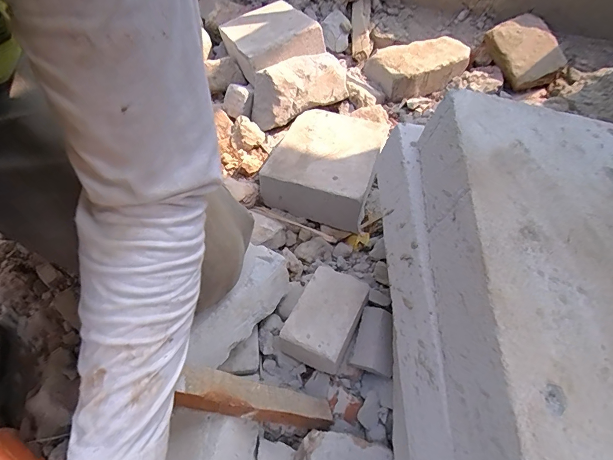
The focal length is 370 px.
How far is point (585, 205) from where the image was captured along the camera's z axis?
323 mm

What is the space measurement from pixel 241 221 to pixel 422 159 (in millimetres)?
211

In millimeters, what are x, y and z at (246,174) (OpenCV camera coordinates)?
(-107, -101, 674)

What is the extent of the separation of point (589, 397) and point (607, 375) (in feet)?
0.081

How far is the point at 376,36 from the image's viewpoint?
3.066ft

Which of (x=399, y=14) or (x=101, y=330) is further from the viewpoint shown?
(x=399, y=14)

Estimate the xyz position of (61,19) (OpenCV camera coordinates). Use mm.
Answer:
(-114, -98, 174)

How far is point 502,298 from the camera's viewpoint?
256 mm

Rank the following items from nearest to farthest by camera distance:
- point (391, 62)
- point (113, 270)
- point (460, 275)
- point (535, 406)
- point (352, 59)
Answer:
point (535, 406), point (113, 270), point (460, 275), point (391, 62), point (352, 59)

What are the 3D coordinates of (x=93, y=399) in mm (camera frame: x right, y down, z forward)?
(-145, 116, 256)

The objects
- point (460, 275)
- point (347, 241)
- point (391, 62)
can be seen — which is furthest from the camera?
point (391, 62)

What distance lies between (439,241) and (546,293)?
0.099 meters

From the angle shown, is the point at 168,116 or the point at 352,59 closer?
the point at 168,116

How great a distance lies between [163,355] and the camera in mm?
270

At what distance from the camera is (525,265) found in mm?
272

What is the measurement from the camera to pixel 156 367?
26.6cm

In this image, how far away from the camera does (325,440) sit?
401mm

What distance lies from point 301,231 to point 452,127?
300 mm

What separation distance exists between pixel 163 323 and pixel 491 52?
0.923 meters

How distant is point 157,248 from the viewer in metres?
0.260

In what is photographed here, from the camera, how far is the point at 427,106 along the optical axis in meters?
0.813

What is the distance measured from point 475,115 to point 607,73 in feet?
2.236
